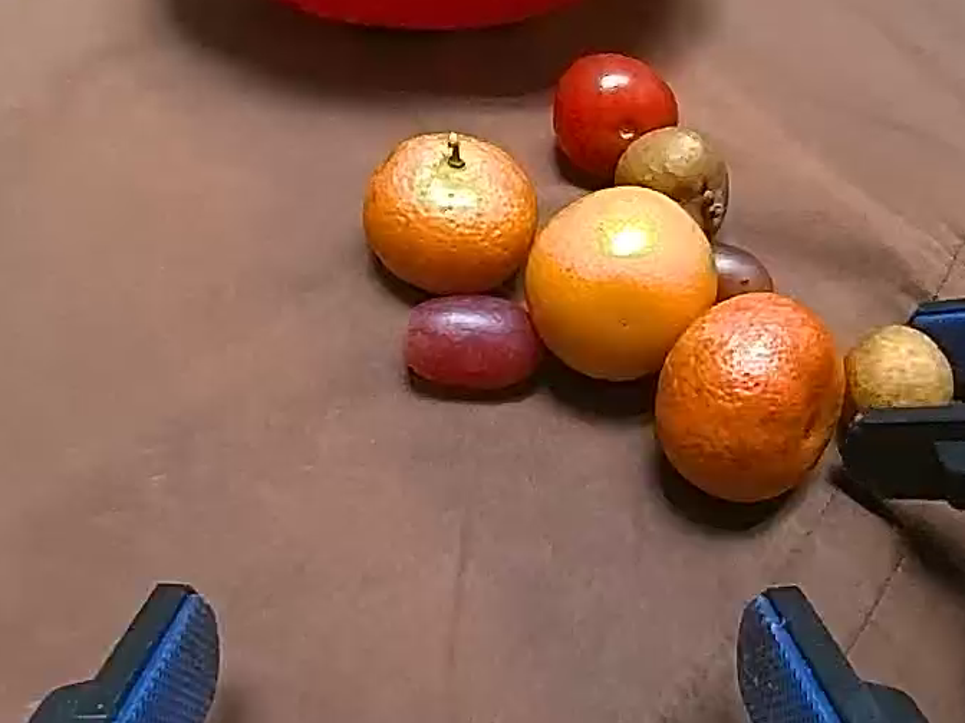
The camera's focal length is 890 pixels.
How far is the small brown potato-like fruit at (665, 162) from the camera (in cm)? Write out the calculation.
Real size: about 2.5 cm
Edges: (631, 143), (727, 196)
Apparent size = sqrt((727 - 631)^2 + (196 - 143)^2) = 110 px
Distance from the camera = focal length * real size / apparent size = 890 * 2.5 / 110 = 20.2 cm
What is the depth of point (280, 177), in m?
0.217
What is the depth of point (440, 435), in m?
0.171
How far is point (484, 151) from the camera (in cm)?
18.7
